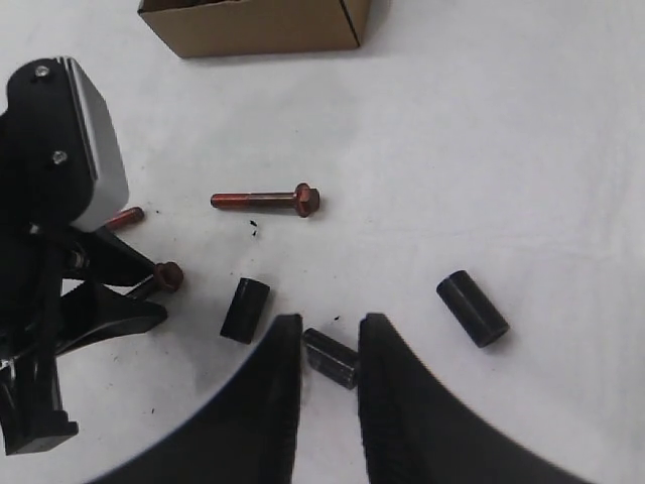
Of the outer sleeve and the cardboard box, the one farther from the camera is the cardboard box.
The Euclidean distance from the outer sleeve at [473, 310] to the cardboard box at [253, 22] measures 226 mm.
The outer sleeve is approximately 17 mm in width.
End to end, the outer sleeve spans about 36 mm.
